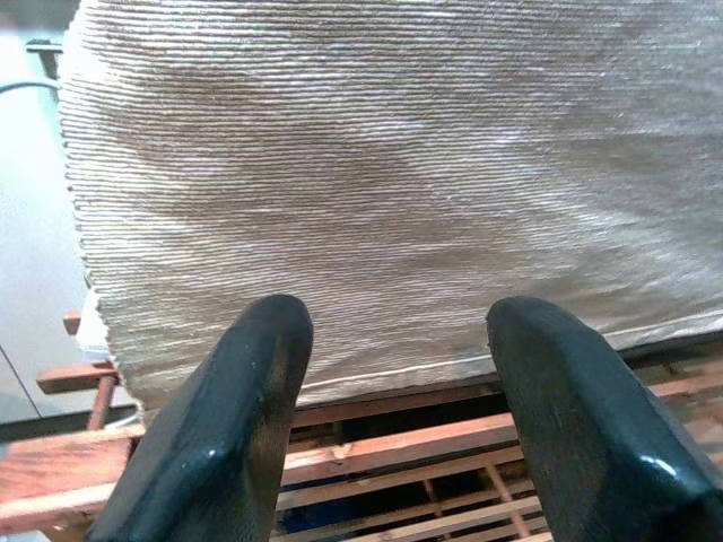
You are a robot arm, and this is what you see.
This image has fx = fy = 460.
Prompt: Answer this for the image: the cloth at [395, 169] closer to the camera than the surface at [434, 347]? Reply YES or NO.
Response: YES

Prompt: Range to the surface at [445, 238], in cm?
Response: It's roughly 18.3 centimetres from the lens.

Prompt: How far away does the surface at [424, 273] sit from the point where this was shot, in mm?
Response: I'd estimate 192 millimetres.

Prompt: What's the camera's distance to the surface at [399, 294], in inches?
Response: 7.7 inches.

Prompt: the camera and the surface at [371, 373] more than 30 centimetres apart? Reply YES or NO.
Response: NO

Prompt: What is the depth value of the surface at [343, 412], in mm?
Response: I'd estimate 223 millimetres.

